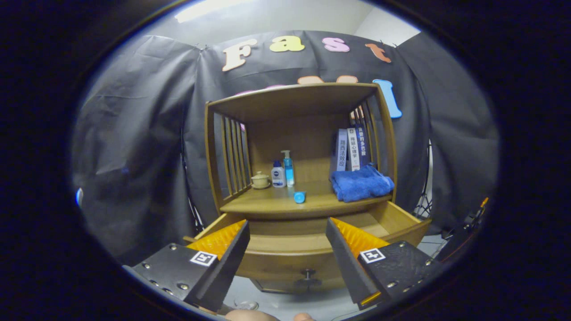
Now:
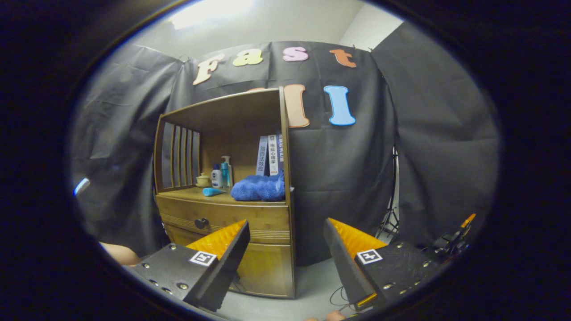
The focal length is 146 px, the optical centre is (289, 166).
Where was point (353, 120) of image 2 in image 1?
[400, 113]
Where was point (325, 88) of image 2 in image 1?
[374, 81]
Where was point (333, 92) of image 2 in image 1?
[382, 86]
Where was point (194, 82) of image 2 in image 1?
[224, 68]
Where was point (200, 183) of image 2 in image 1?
[259, 184]
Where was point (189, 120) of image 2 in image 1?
[244, 109]
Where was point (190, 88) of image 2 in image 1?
[219, 76]
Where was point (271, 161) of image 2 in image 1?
[353, 155]
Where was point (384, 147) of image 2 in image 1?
[423, 138]
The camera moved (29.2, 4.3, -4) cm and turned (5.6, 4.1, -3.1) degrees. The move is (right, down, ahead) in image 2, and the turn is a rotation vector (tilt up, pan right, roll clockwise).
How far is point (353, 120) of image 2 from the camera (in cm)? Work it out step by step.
Match in image 1: (400, 113)
Lens distortion: too large to triangulate
Depth by eye ≈ 81.0 cm
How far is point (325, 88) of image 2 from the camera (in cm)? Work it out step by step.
Match in image 1: (374, 81)
Lens distortion: too large to triangulate
Depth by eye ≈ 80.6 cm
